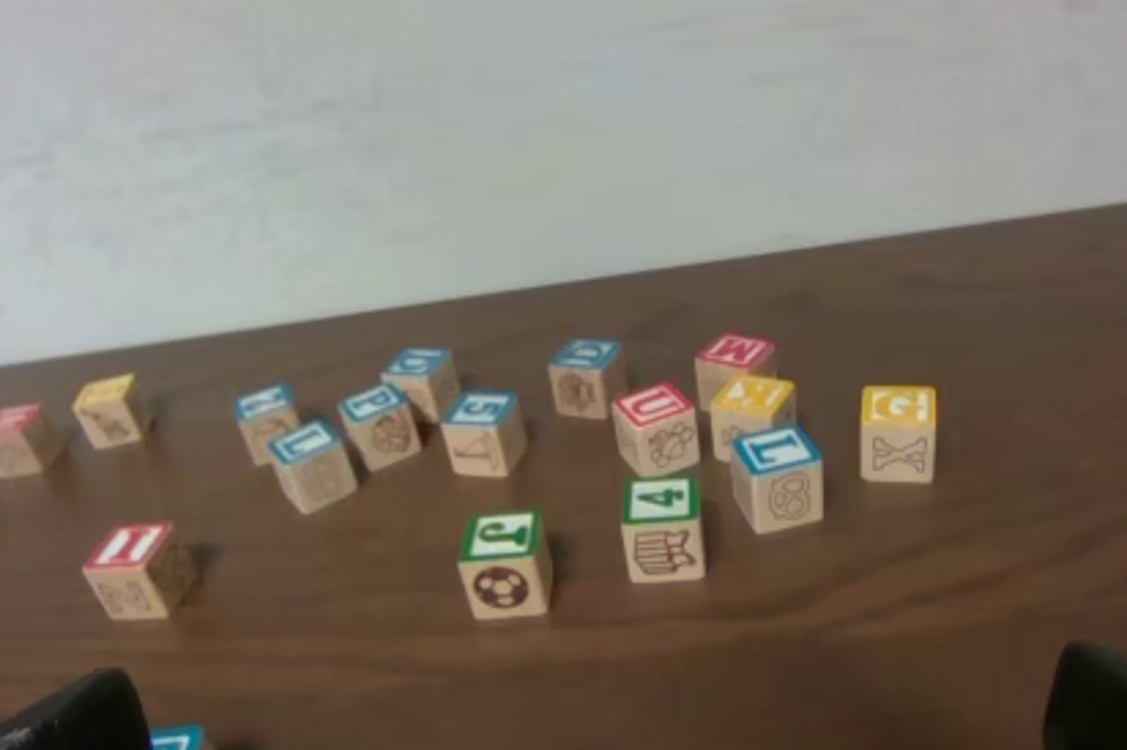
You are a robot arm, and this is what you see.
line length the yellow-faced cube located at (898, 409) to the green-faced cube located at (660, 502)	117 mm
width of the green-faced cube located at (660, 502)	30 mm
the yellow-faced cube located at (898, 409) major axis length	41 mm
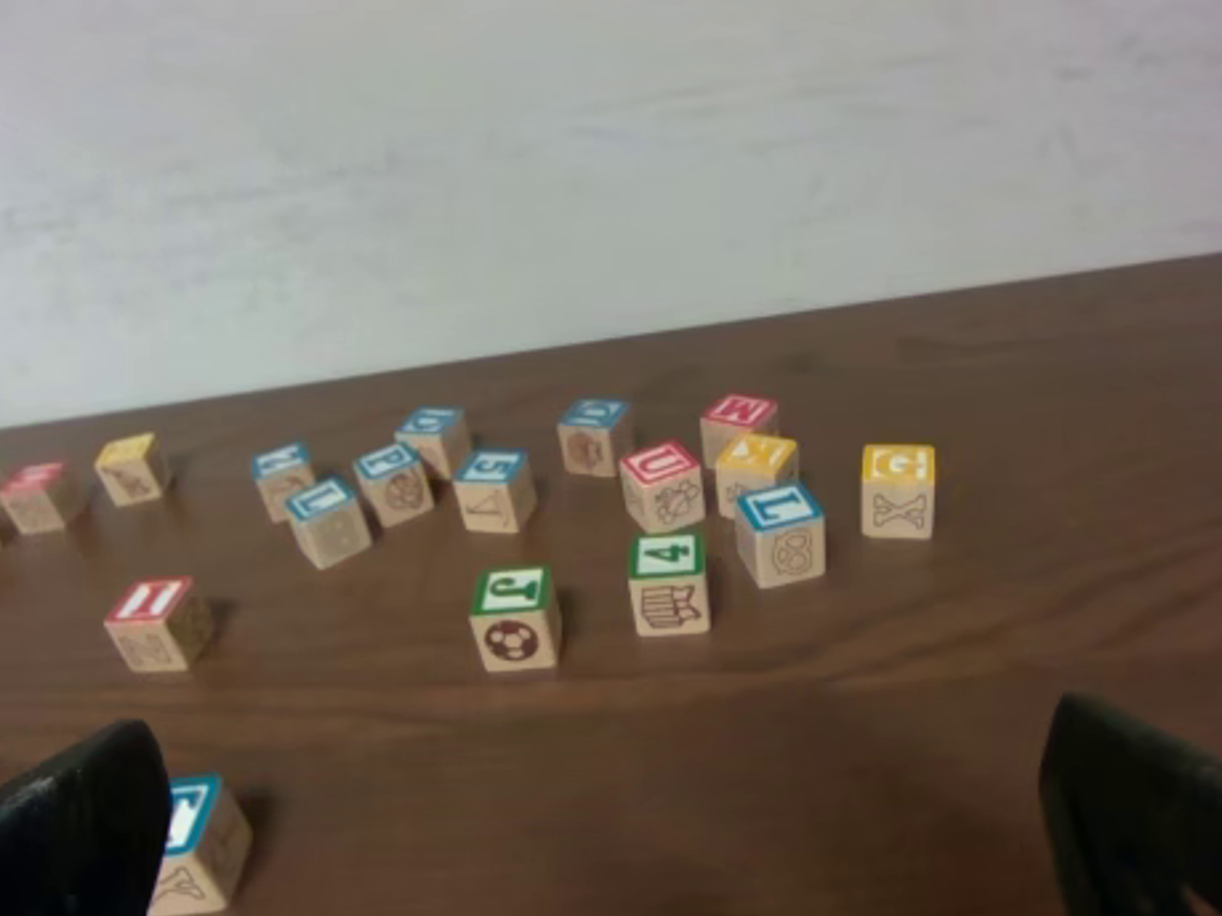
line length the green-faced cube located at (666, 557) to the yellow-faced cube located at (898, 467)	117 mm
